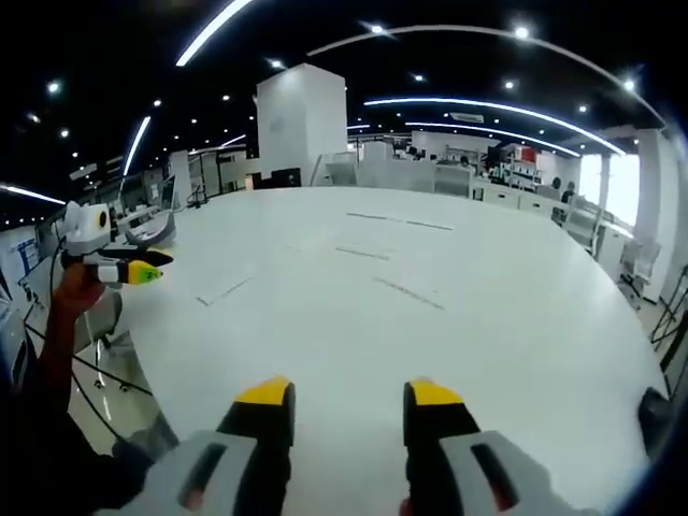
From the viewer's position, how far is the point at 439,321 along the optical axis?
0.701 feet

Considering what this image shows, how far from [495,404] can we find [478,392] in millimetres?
18

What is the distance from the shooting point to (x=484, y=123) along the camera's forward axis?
4.332 metres

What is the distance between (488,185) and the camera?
2.033m

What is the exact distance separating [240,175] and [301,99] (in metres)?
3.834

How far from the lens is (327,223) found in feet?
1.807

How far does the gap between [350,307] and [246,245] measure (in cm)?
30.7

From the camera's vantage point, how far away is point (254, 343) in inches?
7.78

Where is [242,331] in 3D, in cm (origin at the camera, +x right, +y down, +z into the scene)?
(-10.8, 6.1, 21.2)

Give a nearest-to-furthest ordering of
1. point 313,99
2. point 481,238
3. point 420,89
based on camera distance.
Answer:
1. point 481,238
2. point 313,99
3. point 420,89

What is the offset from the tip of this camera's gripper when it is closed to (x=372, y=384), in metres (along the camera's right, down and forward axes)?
(0.008, 0.029, 0.029)

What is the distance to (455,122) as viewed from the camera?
4687 millimetres

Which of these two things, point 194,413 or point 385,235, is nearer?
point 194,413

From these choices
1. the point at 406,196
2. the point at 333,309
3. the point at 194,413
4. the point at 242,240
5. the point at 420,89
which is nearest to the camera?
the point at 194,413

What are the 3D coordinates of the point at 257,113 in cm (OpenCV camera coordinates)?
(-141.9, -254.3, 274.0)

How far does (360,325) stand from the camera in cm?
21.9

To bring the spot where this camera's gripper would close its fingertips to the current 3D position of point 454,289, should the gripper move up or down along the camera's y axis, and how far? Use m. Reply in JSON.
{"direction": "up", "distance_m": 0.034}

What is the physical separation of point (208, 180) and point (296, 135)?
160.83 inches

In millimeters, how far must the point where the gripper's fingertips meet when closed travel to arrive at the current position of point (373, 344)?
68

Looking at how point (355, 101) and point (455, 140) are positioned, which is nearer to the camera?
point (355, 101)

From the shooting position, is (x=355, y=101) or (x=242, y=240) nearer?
(x=242, y=240)

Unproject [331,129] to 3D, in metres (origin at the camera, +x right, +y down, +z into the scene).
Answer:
(-0.230, -2.208, 2.978)

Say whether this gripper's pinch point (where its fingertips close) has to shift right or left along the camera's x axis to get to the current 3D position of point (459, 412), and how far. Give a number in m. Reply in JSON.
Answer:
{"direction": "right", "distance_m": 0.033}

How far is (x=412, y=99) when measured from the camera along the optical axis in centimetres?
382.9

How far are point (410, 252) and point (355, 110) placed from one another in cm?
625.3

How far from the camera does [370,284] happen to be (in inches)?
11.31

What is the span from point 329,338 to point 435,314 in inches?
4.48
